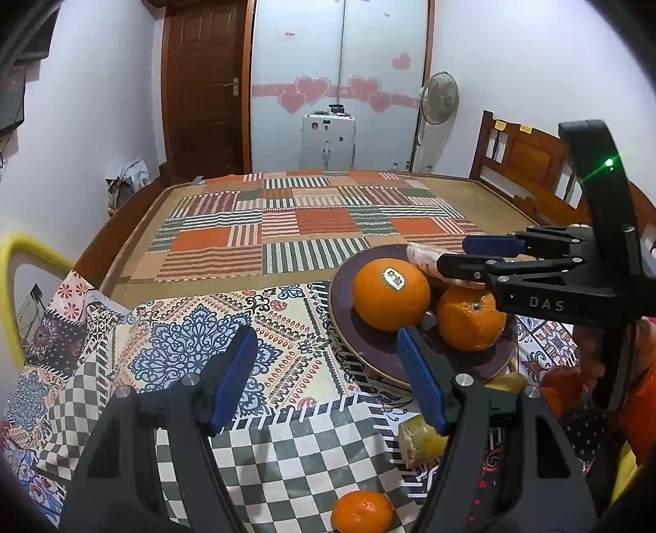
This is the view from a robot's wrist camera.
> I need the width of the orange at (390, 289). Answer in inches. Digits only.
2.5
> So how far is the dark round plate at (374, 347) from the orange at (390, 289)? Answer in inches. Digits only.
2.0
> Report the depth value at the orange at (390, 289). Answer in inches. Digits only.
7.1
